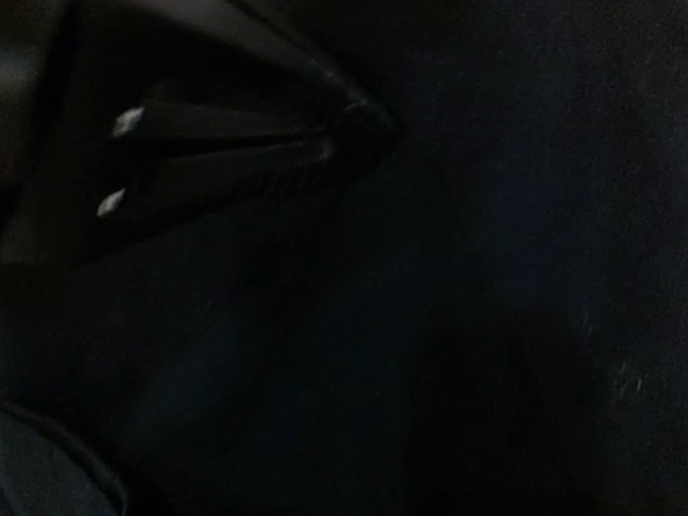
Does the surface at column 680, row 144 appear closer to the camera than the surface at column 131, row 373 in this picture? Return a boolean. True
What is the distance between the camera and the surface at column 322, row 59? 10.9cm or so.
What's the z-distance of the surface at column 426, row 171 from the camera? It's 11.8cm away.
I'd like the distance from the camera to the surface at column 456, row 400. Around 10.4cm.
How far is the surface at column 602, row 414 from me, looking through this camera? About 9.1cm from the camera.
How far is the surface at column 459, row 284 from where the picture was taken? Roughly 10.9cm.
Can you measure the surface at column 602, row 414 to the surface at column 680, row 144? ~5.8cm
